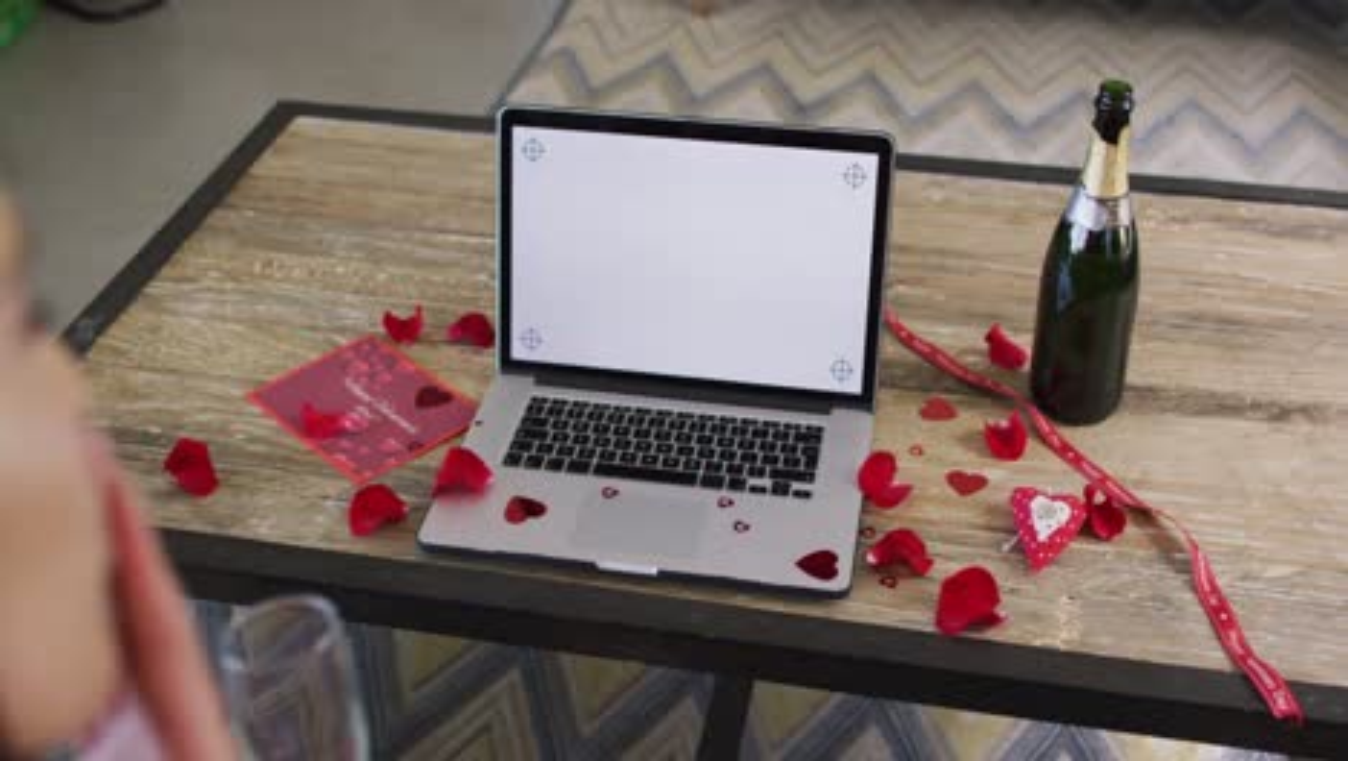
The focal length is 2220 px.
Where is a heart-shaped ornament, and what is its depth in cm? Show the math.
Pixel: (1047, 523)
Opposite edges: (1041, 491), (1044, 566)
Apparent size = sqrt((1044 - 1041)^2 + (566 - 491)^2) = 75 px
Actual size: about 6.2 cm
Distance from the camera = focal length * actual size / apparent size = 2220 * 6.2 / 75 = 183.5 cm
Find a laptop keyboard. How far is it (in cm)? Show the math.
Pixel: (666, 448)
Opposite edges: (517, 433), (816, 462)
Apparent size = sqrt((816 - 517)^2 + (462 - 433)^2) = 300 px
Actual size: about 26.4 cm
Distance from the camera = focal length * actual size / apparent size = 2220 * 26.4 / 300 = 195.4 cm
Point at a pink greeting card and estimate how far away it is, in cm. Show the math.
Pixel: (364, 407)
Opposite edges: (249, 399), (470, 419)
Apparent size = sqrt((470 - 249)^2 + (419 - 399)^2) = 222 px
Actual size: about 20.3 cm
Distance from the camera = focal length * actual size / apparent size = 2220 * 20.3 / 222 = 203.0 cm
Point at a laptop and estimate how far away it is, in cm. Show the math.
Pixel: (678, 350)
Opposite edges: (637, 575), (718, 125)
Apparent size = sqrt((718 - 637)^2 + (575 - 125)^2) = 457 px
Actual size: about 40.6 cm
Distance from the camera = focal length * actual size / apparent size = 2220 * 40.6 / 457 = 197.2 cm
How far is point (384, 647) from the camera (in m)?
2.60
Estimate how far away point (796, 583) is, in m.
1.81
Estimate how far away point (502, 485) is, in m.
1.91
